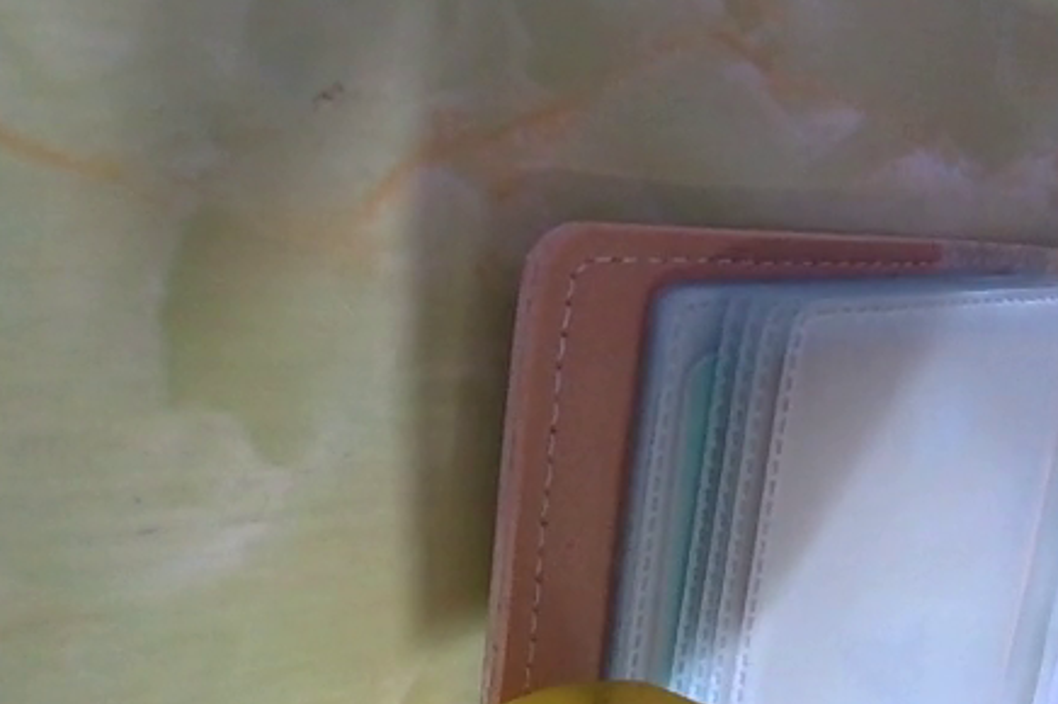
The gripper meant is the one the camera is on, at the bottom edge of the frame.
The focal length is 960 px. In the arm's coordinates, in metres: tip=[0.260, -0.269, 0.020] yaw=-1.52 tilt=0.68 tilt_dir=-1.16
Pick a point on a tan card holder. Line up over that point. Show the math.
Tan card holder: at (571, 450)
Going straight down, the gripper lands at: (600, 673)
Error right in the image ≈ -0.004 m
Error up in the image ≈ 0.025 m
Image right, in the arm's axes = (cos(yaw), sin(yaw)) = (cos(-1.52), sin(-1.52)) = (0.051, -0.999)
Image up, in the arm's axes = (-sin(yaw), cos(yaw)) = (0.999, 0.051)
Move = error right · image right + error up · image up = -0.004 · (0.051, -0.999) + 0.025 · (0.999, 0.051) = (0.025, 0.005) m
New position = tip + move = (0.260, -0.269) + (0.025, 0.005) = (0.285, -0.264) m
Length of the move = √(0.025² + 0.005²) = 0.025 m
Lined up to begin with (within 0.02 m)? 0.025 ≥ 0.02, so no
